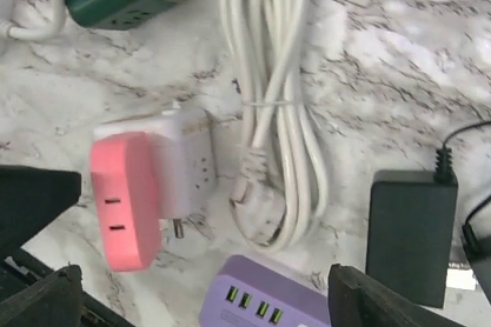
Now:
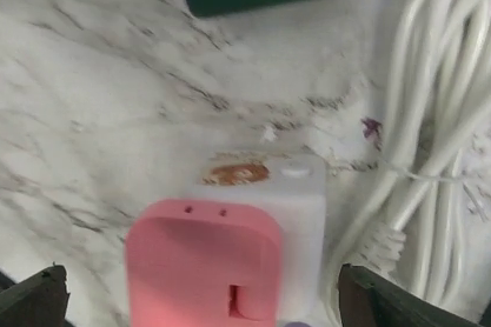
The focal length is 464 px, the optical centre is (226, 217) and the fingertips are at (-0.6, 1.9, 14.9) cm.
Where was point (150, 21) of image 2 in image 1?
[87, 48]
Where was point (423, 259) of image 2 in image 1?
[287, 169]
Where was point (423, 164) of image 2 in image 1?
[265, 96]
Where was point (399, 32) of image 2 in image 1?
[220, 11]
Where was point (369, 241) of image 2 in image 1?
[242, 161]
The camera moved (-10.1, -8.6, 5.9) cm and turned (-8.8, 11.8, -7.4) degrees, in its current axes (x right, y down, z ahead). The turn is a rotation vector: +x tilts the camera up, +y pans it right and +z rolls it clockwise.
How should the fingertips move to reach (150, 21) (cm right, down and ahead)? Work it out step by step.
Match in image 1: (87, 48)
Lens distortion: small
Corrected for the turn = (87, 48) rotated by (8.8, -11.8, 7.4) degrees = (-9, -85)
Parallax in x = -9 - 150 = -159 px
Pixels from centre = -9 - 226 = -235 px
Depth = (focal length · move right - pixels from centre · move ahead) / parallax = (464 · (-10.1) - (-235) · 5.9) / (-159) = (-4686.4 - (-1386.5)) / (-159) = -3299.9 / (-159) = 20.8 cm
Right of the camera = (x - centre x) · depth / focal length = (150 - 226) · 20.8 / 464 = -3.4 cm
Down from the camera = (y - centre y) · depth / focal length = (21 - 217) · 20.8 / 464 = -8.8 cm
From the fingertips = (right, down, depth) - fingertips = (-3.4, -8.8, 20.8) - (-0.6, 1.9, 14.9) = (-2.8, -10.7, 5.9) cm
Between the fingers? no
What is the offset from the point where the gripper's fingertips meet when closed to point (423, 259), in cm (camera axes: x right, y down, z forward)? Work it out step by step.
Match in image 1: (287, 169)
Lens distortion: small
Corrected for the turn = (287, 169) rotated by (8.8, -11.8, 7.4) degrees = (202, 98)
Parallax in x = 202 - 423 = -221 px
Pixels from centre = 202 - 226 = -24 px
Depth = (focal length · move right - pixels from centre · move ahead) / parallax = (464 · (-10.1) - (-24) · 5.9) / (-221) = (-4686.4 - (-141.6)) / (-221) = -4544.8 / (-221) = 20.6 cm
Right of the camera = (x - centre x) · depth / focal length = (423 - 226) · 20.6 / 464 = 8.7 cm
Down from the camera = (y - centre y) · depth / focal length = (259 - 217) · 20.6 / 464 = 1.9 cm
From the fingertips = (right, down, depth) - fingertips = (8.7, 1.9, 20.6) - (-0.6, 1.9, 14.9) = (9.3, 0.0, 5.7) cm
Between the fingers? no
